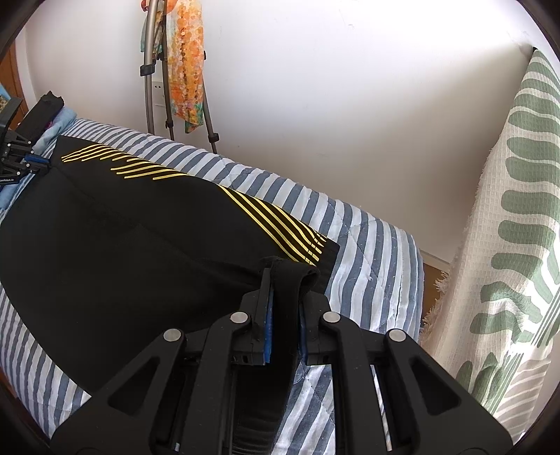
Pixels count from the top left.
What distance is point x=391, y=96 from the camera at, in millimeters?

320 millimeters.

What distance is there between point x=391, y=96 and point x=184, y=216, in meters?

0.400 meters.

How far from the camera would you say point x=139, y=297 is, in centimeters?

11.9 centimeters.

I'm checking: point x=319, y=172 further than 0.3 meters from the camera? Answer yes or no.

Yes.

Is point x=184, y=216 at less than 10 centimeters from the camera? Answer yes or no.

No.

